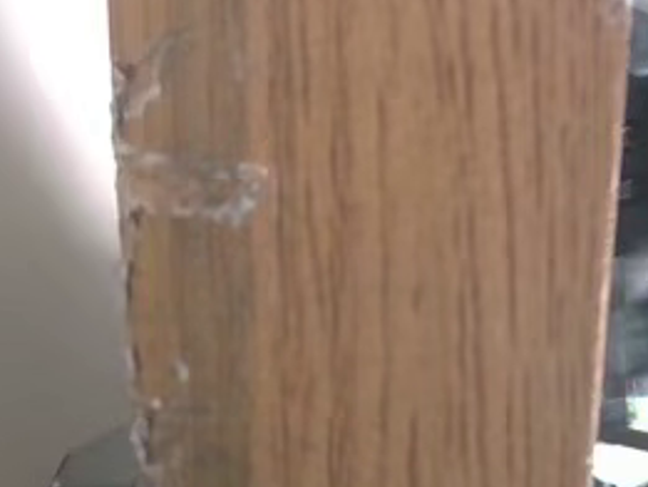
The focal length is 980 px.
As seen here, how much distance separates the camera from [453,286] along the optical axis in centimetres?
5.9

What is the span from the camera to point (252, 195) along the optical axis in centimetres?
5.7

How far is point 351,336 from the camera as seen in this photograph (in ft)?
0.189

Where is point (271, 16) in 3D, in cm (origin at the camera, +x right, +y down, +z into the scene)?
(-0.3, -1.3, 5.7)

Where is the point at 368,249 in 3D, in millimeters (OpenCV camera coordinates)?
(2, 0, 58)

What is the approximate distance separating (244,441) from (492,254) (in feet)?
0.059

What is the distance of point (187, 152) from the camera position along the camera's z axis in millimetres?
58

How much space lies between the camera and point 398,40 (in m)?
0.058

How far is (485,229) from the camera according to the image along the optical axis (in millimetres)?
59

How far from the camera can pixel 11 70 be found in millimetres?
161

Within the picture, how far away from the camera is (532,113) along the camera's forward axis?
0.196ft

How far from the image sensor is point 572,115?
6.0 cm

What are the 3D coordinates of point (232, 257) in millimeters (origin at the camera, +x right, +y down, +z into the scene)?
(-5, 1, 57)

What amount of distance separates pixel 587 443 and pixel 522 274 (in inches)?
0.43
